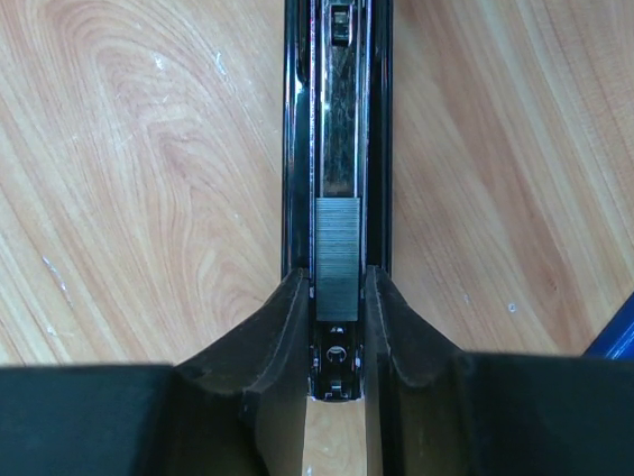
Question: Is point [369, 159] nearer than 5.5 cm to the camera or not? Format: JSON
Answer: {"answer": false}

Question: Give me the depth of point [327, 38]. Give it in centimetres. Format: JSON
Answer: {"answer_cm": 12.3}

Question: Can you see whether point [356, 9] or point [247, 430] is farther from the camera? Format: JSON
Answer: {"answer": "point [356, 9]"}

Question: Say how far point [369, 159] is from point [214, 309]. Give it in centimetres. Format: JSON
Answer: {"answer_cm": 7.4}

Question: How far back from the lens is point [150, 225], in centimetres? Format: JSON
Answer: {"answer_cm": 15.9}

